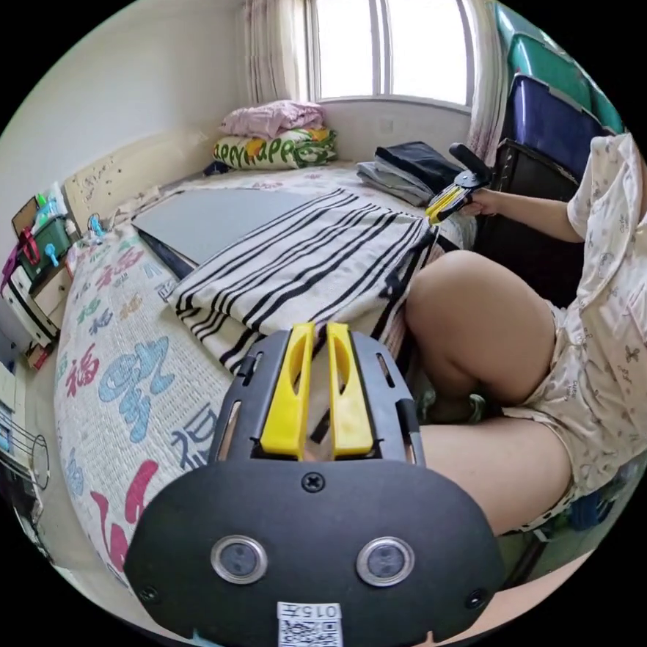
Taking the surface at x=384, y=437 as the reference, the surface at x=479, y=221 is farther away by 69.2 centimetres.
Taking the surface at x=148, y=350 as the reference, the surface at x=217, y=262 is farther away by 9.6 centimetres.
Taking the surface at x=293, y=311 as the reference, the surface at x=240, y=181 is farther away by 77.8 centimetres.
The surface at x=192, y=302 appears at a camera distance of 31.3 centimetres.
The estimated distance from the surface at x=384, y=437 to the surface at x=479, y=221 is 114.0 centimetres.
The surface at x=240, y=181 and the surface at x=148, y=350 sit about 126.0 centimetres from each other.
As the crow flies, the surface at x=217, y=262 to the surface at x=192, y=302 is 10.6 centimetres.
